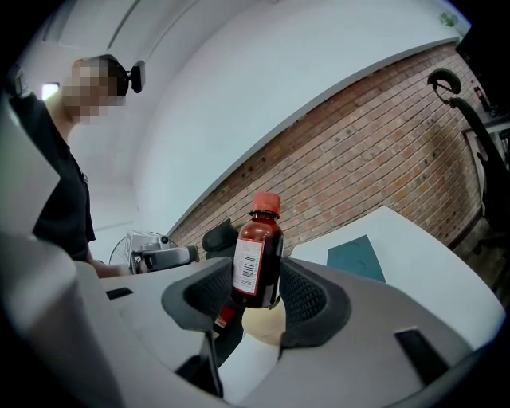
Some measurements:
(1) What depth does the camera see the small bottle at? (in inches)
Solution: 3.6
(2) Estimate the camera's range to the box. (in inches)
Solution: 10.6
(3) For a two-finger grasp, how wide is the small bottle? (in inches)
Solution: 1.5
